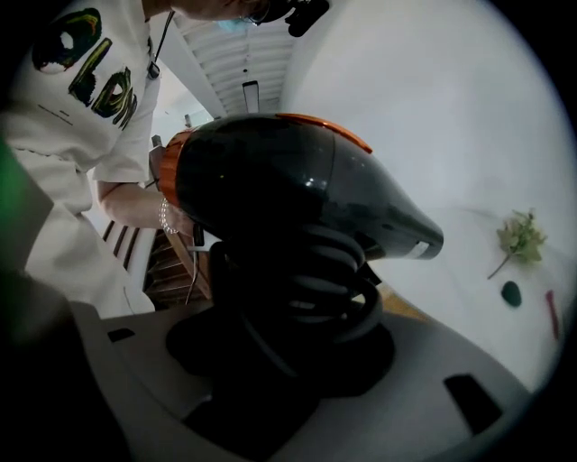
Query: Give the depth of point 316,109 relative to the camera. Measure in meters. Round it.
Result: 1.31 m
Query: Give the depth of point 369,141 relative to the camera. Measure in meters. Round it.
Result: 0.81 m
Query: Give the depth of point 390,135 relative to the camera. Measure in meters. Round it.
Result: 0.62 m
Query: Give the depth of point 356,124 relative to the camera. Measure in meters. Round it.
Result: 0.85 m
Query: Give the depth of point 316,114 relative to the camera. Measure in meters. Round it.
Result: 1.35 m
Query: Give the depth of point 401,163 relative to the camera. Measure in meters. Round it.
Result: 0.62 m
